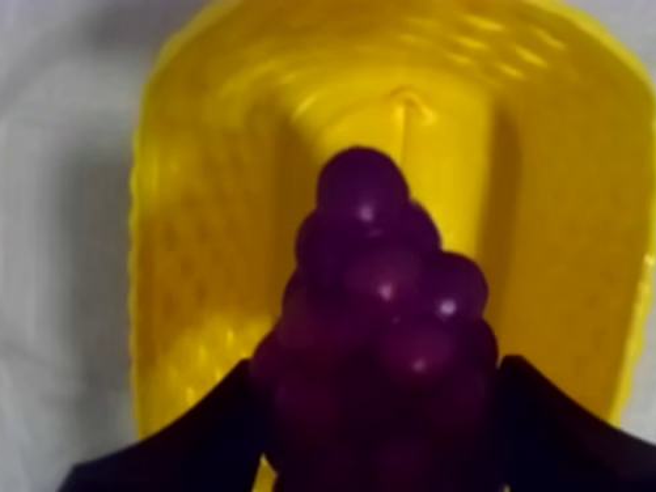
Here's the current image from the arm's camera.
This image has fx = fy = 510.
Calculate the distance from the yellow basket at pixel [198, 262] to the spot at pixel [195, 399]. I need it in mm. The 3D distance between the yellow basket at pixel [198, 262] and the spot at pixel [195, 399] comes to 56 mm.
How far into the scene is the yellow basket at pixel [198, 262], counting from the camera, in mm? From the lens, the yellow basket at pixel [198, 262] is about 195 mm away.
Find out if the spot at pixel [169, 96] is farther than 200 mm from the camera
Write 1 for yes and 0 for no. 0
the spot at pixel [195, 399] vs the spot at pixel [652, 427], which is further away In this photo, of the spot at pixel [195, 399] and the spot at pixel [652, 427], the more distant one is the spot at pixel [652, 427].
Can you tell how far the spot at pixel [445, 165] is from the camera, in mm? The z-distance from the camera to the spot at pixel [445, 165] is 257 mm.
